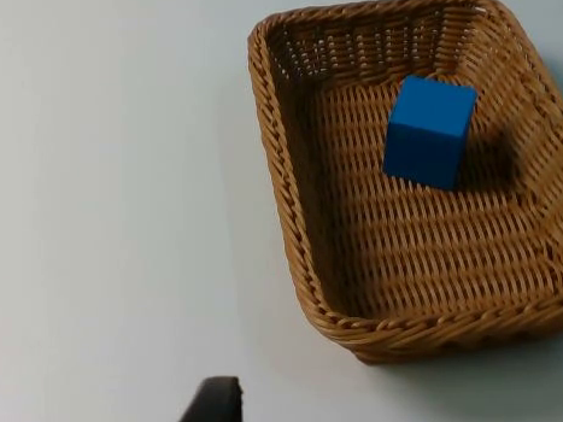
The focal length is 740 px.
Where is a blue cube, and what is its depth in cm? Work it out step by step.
Position in the image: (432, 111)
Edge pixels: (415, 181), (439, 82)
Apparent size = √((439 − 415)² + (181 − 82)²) = 102 px
Actual size ≈ 6.8 cm
Distance = focal length × actual size / apparent size = 740 × 6.8 / 102 = 49.3 cm
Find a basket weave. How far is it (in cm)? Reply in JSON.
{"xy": [408, 270], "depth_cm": 46.6}
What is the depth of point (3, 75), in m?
0.622
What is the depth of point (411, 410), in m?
0.417
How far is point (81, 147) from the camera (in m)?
0.563
